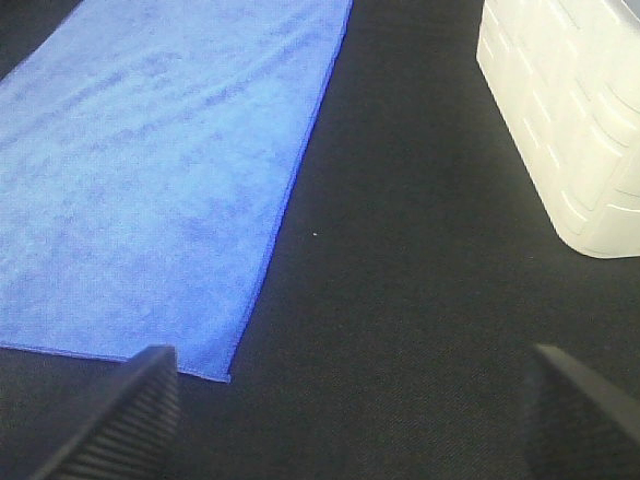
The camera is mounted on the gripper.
To face the white crate at pixel x=593, y=79 head-on, the hand should translate 17.0 cm to the right and 4.3 cm up.
The white crate at pixel x=593, y=79 sits 37.1 cm from the camera.
